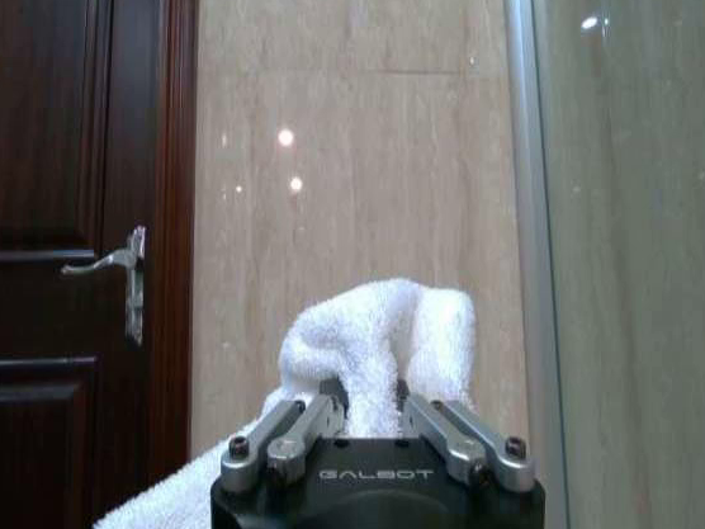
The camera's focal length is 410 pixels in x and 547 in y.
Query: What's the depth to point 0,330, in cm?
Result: 67.3
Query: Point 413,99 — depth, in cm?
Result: 68.0
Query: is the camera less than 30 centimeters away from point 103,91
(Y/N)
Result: N.
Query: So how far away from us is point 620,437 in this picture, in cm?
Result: 65.9
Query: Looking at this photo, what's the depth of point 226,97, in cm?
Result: 64.7
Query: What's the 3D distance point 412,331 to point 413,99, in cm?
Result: 52.9
